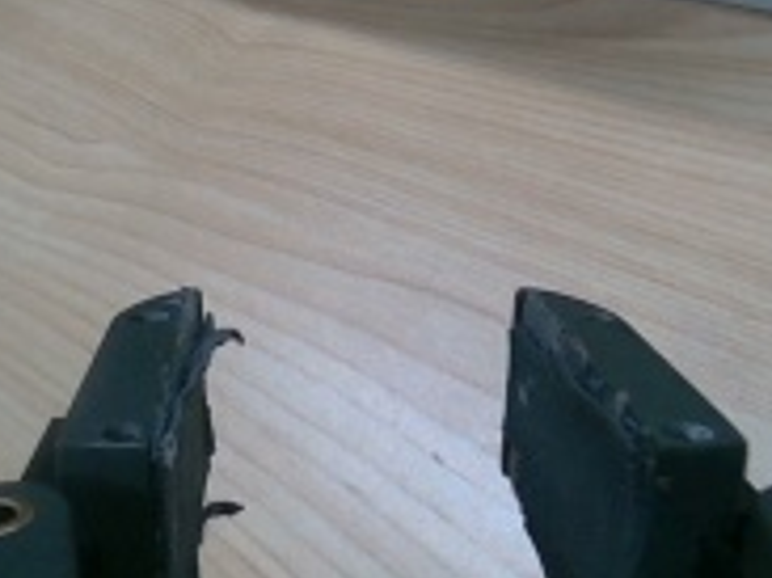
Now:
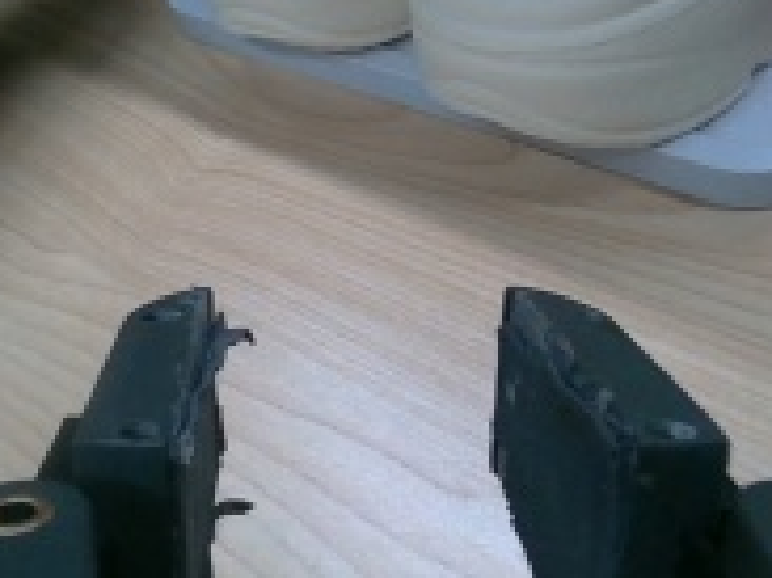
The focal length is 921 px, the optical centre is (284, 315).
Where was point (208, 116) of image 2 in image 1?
out of view
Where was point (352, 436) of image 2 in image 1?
[424, 291]
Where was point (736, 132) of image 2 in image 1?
out of view
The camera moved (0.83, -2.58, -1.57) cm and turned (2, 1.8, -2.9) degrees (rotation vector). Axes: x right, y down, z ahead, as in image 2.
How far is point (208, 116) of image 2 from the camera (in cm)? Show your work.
Same point in image 1: out of view, so can't triangulate
Depth by eye ≈ 31.2 cm
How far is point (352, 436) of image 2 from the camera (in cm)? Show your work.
Same point in image 1: (424, 291)
Lens distortion: small
Without the rotation = (424, 291) rotated by (-2, -1.8, 2.9) degrees = (395, 330)
Parallax in y = 330 - 436 = -106 px
Pixels from centre = 330 - 315 = 15 px
Depth = (focal length * move down - pixels from centre * move ahead) / parallax = (921 * (-2.58) - 15 * (-1.57)) / (-106) = (-2376.18 - (-23.55)) / (-106) = -2352.63 / (-106) = 22.2 cm
